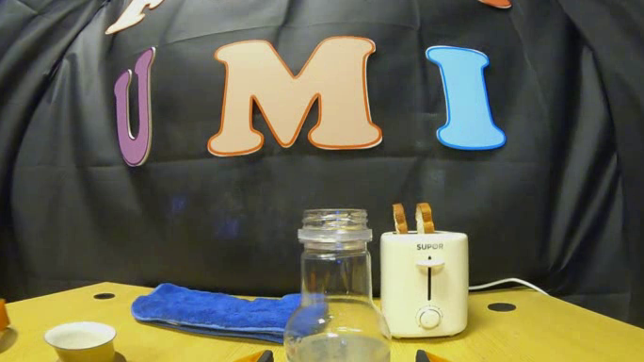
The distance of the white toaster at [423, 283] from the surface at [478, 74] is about 23.4 inches.
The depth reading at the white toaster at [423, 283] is 14.7 inches.
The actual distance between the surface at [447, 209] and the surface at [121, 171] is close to 33.0 inches.
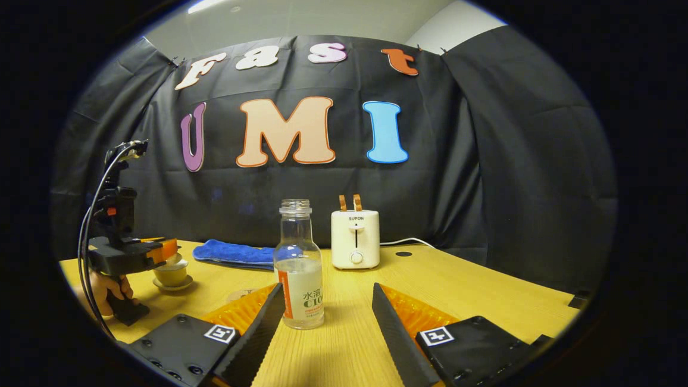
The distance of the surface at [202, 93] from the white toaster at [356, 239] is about 41.2 inches.
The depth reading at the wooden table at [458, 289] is 11.7 inches.
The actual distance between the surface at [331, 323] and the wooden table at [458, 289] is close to 10.6 inches.
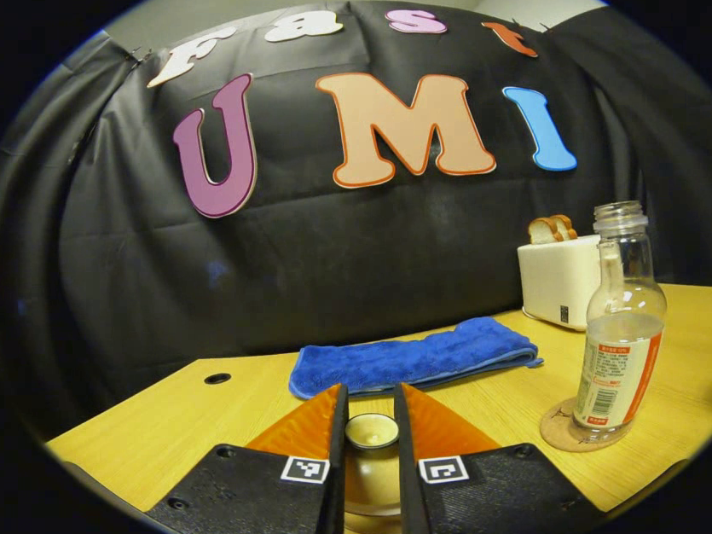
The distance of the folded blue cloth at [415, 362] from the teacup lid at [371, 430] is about 8.0 inches.
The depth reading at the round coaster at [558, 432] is 5.2 inches.
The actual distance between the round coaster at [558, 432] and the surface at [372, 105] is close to 25.3 inches.
